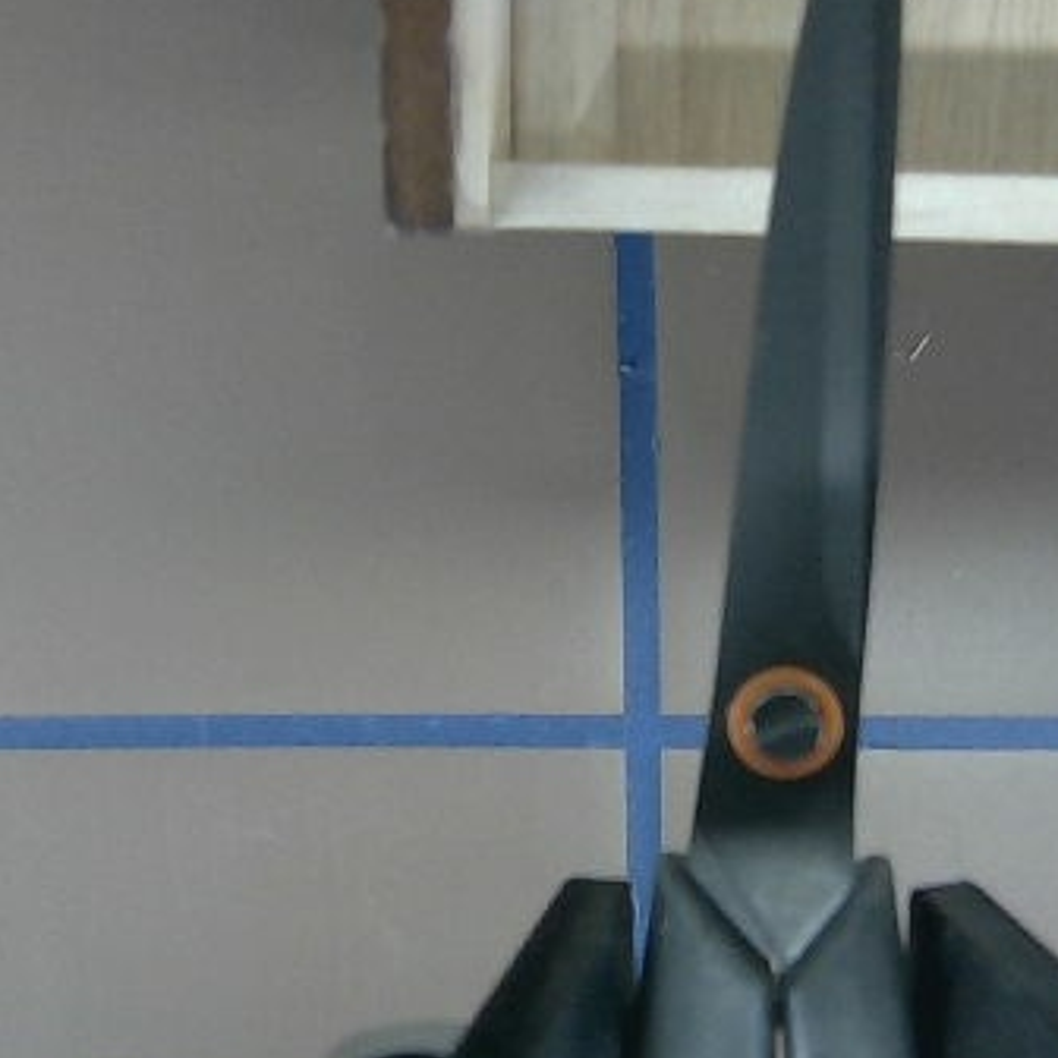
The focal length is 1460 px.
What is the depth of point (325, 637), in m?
0.397
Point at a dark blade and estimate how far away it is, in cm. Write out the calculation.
Location: (776, 845)
Edges: (750, 376), (879, 384)
Size in the image = sqrt((879 - 750)**2 + (384 - 376)**2) = 129 px
Real size ~ 1.2 cm
Distance from the camera = focal length * real size / size in the image = 1460 * 1.2 / 129 = 13.6 cm
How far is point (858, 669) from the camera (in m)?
0.138
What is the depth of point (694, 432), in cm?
38.3
